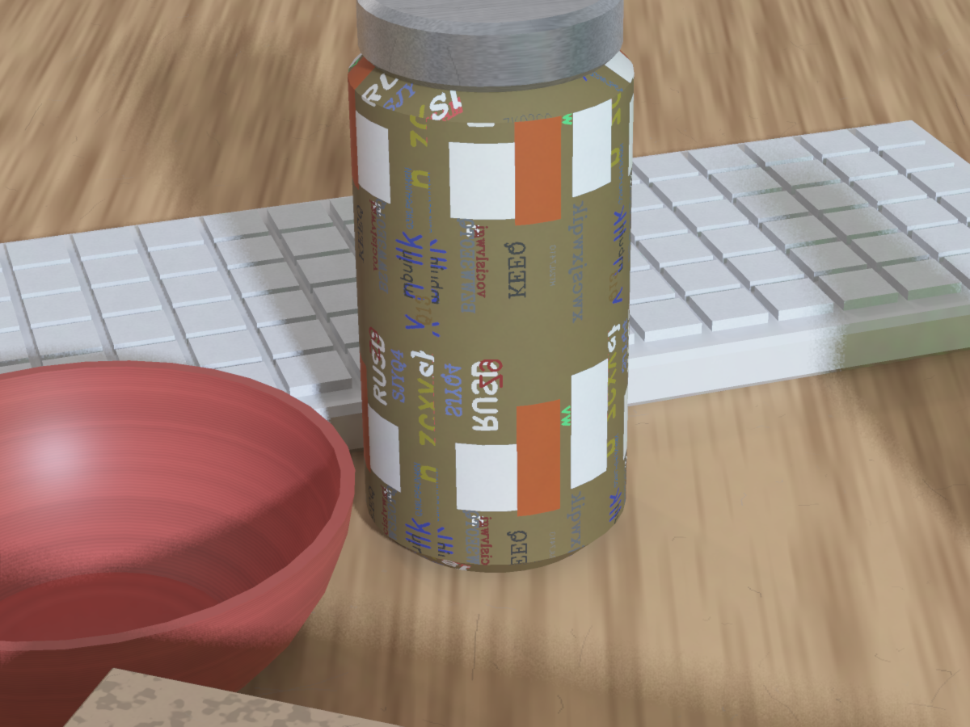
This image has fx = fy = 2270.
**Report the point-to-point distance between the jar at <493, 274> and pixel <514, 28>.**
Roughly 5.3 cm.

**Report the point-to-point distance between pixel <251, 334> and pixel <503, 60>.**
Roughly 16.4 cm.

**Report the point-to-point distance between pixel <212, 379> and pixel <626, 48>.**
Roughly 36.1 cm.

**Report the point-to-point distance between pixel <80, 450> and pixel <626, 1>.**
Roughly 42.1 cm.

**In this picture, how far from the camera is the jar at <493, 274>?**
Roughly 47.9 cm.

